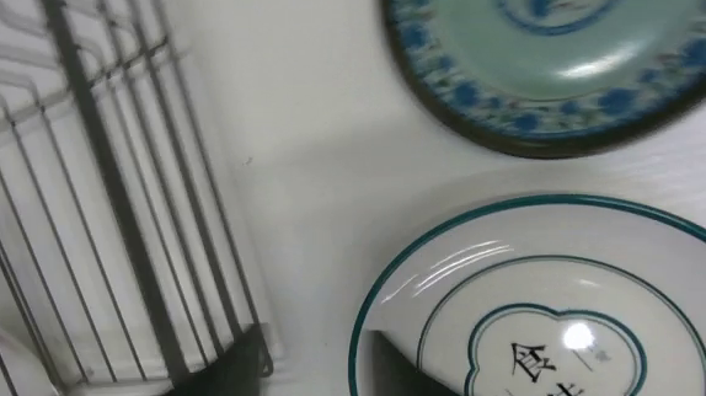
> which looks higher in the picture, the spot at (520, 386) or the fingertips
The fingertips
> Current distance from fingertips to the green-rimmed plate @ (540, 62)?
About 15.9 cm
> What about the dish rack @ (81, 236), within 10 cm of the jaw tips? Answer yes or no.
No
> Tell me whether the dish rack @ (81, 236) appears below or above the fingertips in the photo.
Above
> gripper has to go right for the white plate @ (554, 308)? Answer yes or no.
Yes
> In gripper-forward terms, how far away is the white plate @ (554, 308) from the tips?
About 5.7 cm
